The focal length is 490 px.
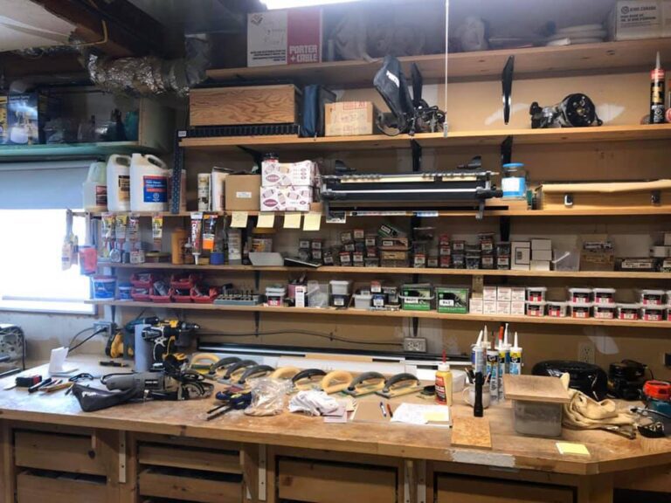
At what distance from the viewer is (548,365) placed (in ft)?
7.73

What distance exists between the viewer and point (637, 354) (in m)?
2.52

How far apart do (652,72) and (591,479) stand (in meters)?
1.77

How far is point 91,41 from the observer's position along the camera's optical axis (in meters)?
2.59

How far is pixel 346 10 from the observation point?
2.61 m

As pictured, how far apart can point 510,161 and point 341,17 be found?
118cm

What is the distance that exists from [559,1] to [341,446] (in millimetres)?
2375

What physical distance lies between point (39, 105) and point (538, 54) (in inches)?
111

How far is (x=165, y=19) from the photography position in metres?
2.79

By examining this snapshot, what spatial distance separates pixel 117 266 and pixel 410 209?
70.4 inches

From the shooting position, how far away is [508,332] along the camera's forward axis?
2.63m

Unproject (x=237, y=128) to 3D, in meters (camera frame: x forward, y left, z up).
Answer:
(2.58, 0.52, 0.64)

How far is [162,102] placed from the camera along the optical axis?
2941mm

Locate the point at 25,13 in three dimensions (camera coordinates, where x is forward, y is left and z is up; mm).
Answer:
(2277, 1437, 1105)

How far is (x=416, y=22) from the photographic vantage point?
266 cm

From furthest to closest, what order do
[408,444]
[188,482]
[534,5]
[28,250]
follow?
[28,250] → [534,5] → [188,482] → [408,444]

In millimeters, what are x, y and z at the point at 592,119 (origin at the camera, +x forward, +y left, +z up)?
(2270, -1190, 612)

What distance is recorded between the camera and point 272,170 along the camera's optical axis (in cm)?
251

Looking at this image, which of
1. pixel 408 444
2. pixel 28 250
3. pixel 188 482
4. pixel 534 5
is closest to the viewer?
pixel 408 444

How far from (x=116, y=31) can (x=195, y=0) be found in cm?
47

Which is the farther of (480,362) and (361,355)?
(361,355)

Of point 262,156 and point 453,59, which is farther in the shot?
point 262,156

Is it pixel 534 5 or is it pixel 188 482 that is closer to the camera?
pixel 188 482
